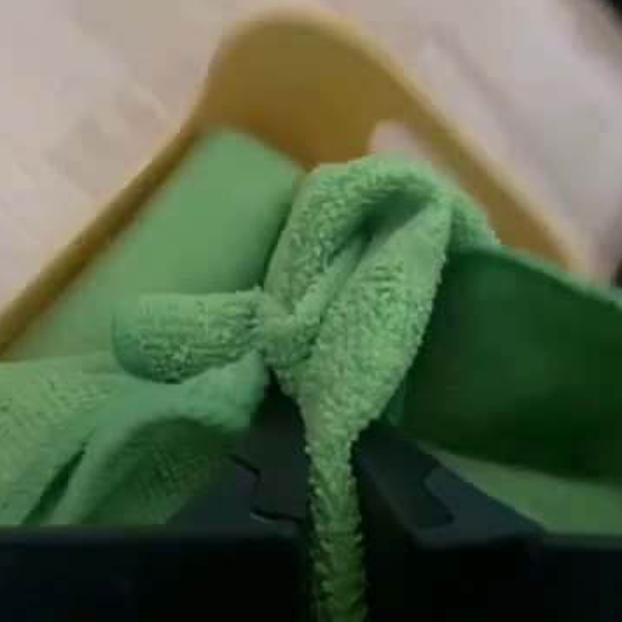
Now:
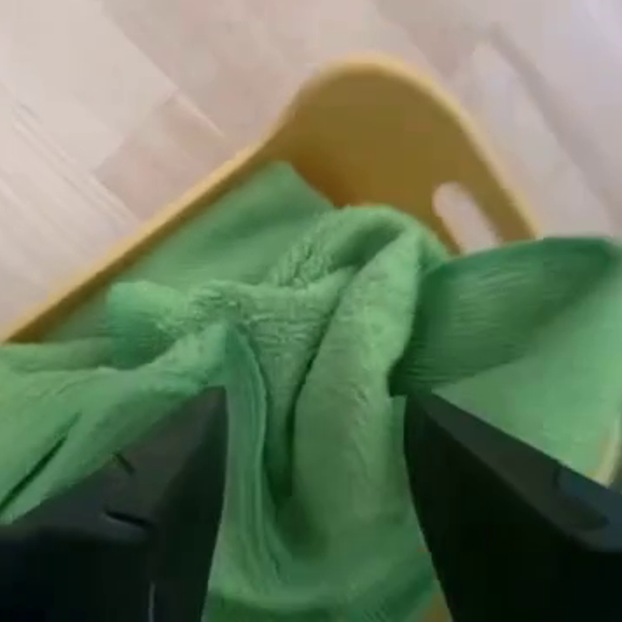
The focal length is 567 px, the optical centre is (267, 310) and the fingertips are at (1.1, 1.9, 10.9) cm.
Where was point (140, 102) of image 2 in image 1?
[91, 90]
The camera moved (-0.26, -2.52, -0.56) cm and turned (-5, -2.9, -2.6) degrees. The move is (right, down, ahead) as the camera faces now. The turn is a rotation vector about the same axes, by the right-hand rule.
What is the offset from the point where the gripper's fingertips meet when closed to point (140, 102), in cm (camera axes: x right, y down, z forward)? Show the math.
Match in image 1: (91, 90)
Lens distortion: small
With the camera's turn undone = (91, 90) rotated by (5, 2.9, 2.6) degrees = (127, 27)
Shift in y = 27 − 102 = -75 px
Pixels from centre = 27 − 310 = -283 px
Depth = (focal length × move down − pixels from centre × move ahead) / shift = (567 × (-2.52) − (-283) × (-0.56)) / (-75) = (-1428.84 − 158.48) / (-75) = -1587.32 / (-75) = 21.2 cm
Right of the camera = (x − centre x) × depth / focal length = (140 − 267) × 21.2 / 567 = -4.7 cm
Down from the camera = (y − centre y) × depth / focal length = (102 − 310) × 21.2 / 567 = -7.8 cm
From the fingertips = (right, down, depth) − fingertips = (-4.7, -7.8, 21.2) − (1.1, 1.9, 10.9) = (-5.8, -9.7, 10.3) cm
Between the fingers? no
